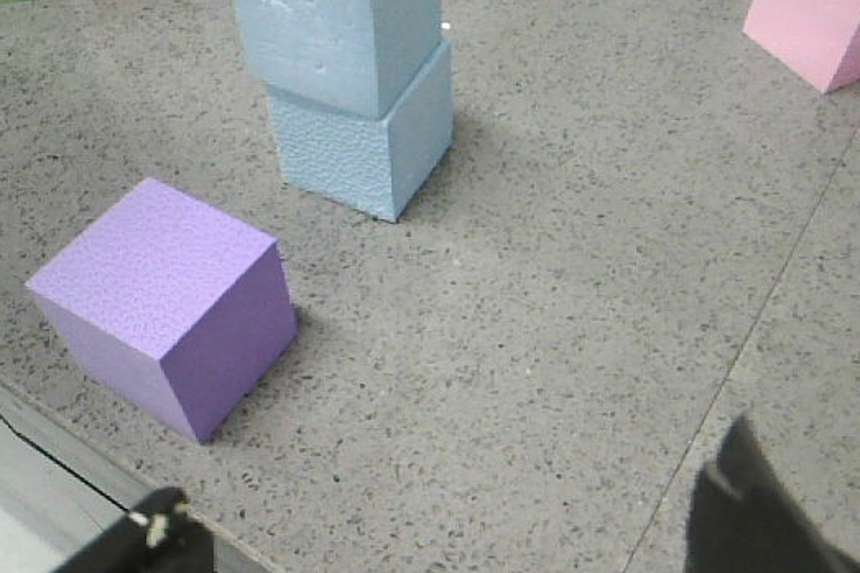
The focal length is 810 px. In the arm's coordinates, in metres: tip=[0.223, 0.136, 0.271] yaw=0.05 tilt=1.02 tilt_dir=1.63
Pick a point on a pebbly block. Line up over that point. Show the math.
Pebbly block: at (339, 20)
Going straight down, the gripper lands: below the image
Gap right in the image: about -0.034 m
Gap up in the image: about 0.214 m
Image right, in the arm's axes = (cos(yaw), sin(yaw)) = (cos(0.05), sin(0.05)) = (0.999, 0.050)
Image up, in the arm's axes = (-sin(yaw), cos(yaw)) = (-0.050, 0.999)
Move = gap right * image right + gap up * image up = -0.034 * (0.999, 0.050) + 0.214 * (-0.050, 0.999) = (-0.045, 0.212) m
Target = tip + move = (0.223, 0.136) + (-0.045, 0.212) = (0.178, 0.348) m
Distance to move = sqrt((-0.045)^2 + 0.212^2) = 0.217 m
Lined up to begin with (within 0.02 m)? 0.217 >= 0.02, so no
